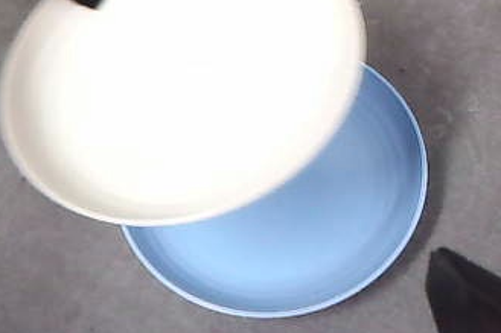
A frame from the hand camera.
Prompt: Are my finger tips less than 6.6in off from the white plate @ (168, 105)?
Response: no

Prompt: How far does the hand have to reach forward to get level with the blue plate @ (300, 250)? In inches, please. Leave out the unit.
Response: 10

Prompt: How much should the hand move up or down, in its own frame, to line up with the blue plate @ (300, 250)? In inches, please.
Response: 7 down

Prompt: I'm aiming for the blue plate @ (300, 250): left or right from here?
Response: right

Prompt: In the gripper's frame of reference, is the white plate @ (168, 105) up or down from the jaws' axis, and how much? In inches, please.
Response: 3 down

